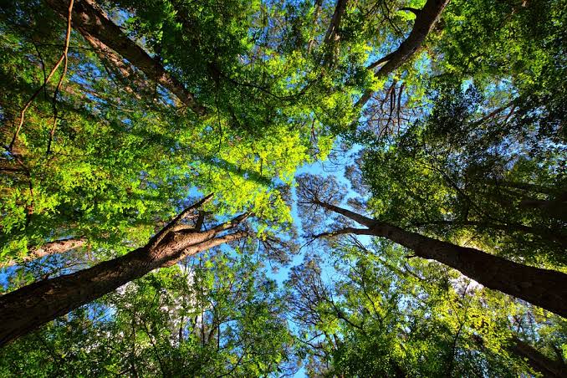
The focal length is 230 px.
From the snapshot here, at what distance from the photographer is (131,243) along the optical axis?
9.36 metres

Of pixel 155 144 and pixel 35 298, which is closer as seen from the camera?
pixel 35 298

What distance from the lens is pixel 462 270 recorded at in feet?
14.7

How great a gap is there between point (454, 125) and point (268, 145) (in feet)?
16.3

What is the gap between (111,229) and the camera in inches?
266

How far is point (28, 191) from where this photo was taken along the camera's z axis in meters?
4.79

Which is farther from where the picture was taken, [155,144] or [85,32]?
[155,144]

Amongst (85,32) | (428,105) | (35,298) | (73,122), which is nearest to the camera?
(35,298)

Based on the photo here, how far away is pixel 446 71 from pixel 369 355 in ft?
28.2

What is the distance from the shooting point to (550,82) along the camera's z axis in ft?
14.2

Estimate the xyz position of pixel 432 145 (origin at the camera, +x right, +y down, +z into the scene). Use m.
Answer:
(4.12, -1.19, 6.33)

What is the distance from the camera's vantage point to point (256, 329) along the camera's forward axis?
7.51 meters

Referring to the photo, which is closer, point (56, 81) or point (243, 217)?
point (56, 81)

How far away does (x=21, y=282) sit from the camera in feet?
27.5

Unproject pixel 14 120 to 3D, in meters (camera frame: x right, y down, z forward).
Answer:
(-6.03, -1.53, 5.15)

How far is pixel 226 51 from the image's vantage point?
16.2ft

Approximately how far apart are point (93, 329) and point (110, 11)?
8.05m

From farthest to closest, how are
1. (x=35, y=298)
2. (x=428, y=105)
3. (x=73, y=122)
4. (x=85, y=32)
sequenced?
(x=428, y=105), (x=73, y=122), (x=85, y=32), (x=35, y=298)

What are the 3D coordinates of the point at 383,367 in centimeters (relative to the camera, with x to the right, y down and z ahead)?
(280, 500, 643)

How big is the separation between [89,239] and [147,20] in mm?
6034

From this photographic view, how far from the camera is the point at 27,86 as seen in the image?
16.9ft

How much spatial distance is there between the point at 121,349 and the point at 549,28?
11290 mm

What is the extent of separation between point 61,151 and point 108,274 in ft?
9.41
